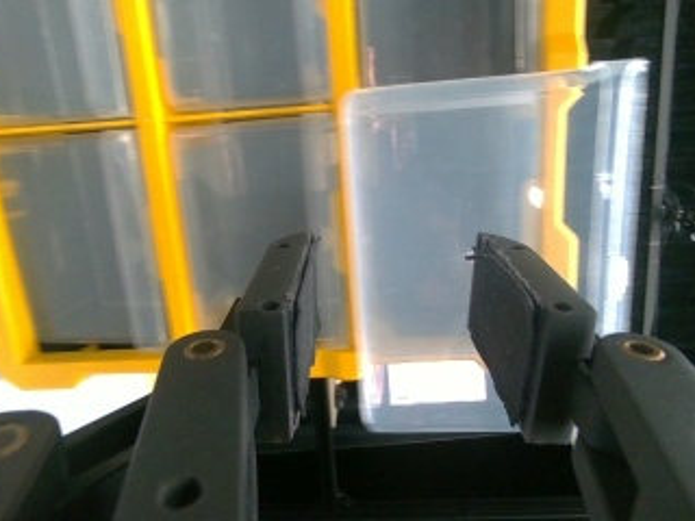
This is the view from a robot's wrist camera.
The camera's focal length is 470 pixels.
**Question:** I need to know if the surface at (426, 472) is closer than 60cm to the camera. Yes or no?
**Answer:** No

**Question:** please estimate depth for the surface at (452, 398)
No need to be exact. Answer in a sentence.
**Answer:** I'd say 23cm.

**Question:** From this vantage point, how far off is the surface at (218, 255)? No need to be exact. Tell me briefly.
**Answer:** Maybe 25cm.

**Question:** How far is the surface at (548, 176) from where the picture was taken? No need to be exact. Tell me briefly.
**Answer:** Estimated at 21cm.

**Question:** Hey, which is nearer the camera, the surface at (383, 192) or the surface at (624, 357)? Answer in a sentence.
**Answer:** The surface at (624, 357) is closer.

